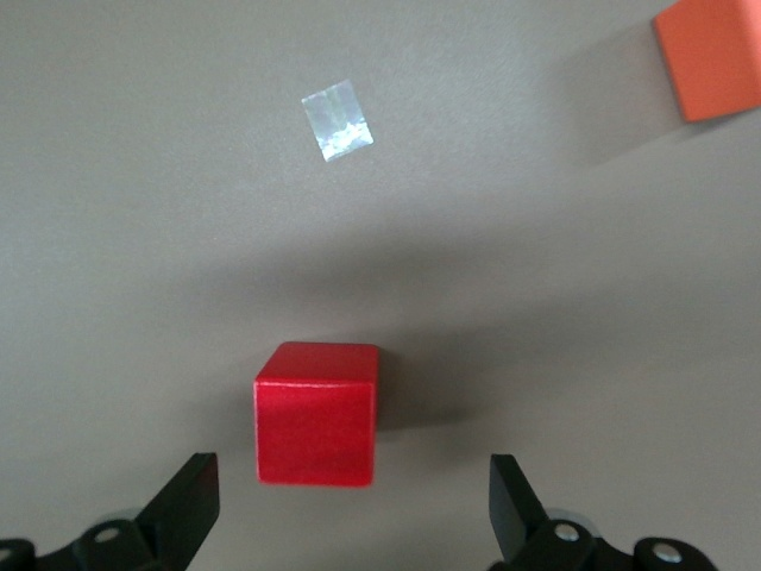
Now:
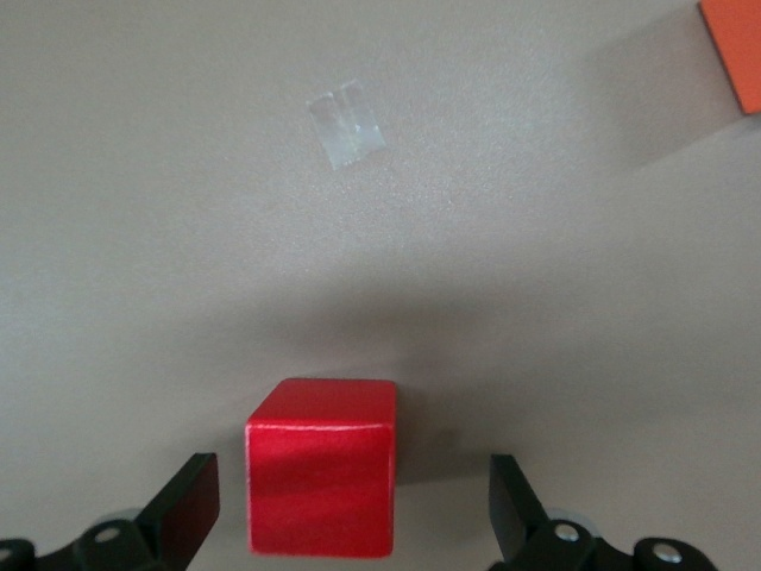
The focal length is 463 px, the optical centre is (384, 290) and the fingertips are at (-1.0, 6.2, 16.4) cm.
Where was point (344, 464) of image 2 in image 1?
[334, 415]
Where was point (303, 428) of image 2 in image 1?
[301, 386]
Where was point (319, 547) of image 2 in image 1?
[313, 479]
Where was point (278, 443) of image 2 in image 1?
[281, 397]
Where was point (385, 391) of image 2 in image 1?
[370, 355]
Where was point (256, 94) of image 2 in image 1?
[256, 91]
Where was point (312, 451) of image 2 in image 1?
[308, 403]
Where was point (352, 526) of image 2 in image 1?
[340, 463]
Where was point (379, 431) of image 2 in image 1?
[364, 388]
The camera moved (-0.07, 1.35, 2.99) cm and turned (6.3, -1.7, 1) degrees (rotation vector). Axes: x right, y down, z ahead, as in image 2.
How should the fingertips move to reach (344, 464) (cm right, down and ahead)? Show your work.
Same point in image 1: (334, 415)
Lens distortion: small
With the camera's turn undone = (334, 415) rotated by (-6.3, 1.7, -1) degrees = (349, 472)
Shift in y = 472 − 464 = 8 px, too small to triangulate
Estimated depth ≈ 14.8 cm
Right of the camera = (x − centre x) × depth / focal length = (344 − 384) × 14.8 / 463 = -1.3 cm
Down from the camera = (y − centre y) × depth / focal length = (464 − 290) × 14.8 / 463 = 5.6 cm
From the fingertips = (right, down, depth) − fingertips = (-1.3, 5.6, 14.8) − (-1.0, 6.2, 16.4) = (-0.3, -0.6, -1.6) cm
Is that point where the fingertips would close? yes
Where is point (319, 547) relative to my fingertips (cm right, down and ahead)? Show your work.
Same point in image 1: (313, 479)
Lens distortion: small
With the camera's turn undone = (313, 479) rotated by (-6.3, 1.7, -1) degrees = (328, 542)
Shift in x = 328 − 319 = 9 px, too small to triangulate
Estimated depth ≈ 15.2 cm
Right of the camera = (x − centre x) × depth / focal length = (319 − 384) × 15.2 / 463 = -2.1 cm
Down from the camera = (y − centre y) × depth / focal length = (547 − 290) × 15.2 / 463 = 8.4 cm
From the fingertips = (right, down, depth) − fingertips = (-2.1, 8.4, 15.2) − (-1.0, 6.2, 16.4) = (-1.1, 2.2, -1.2) cm
Is that point where the fingertips would close? no
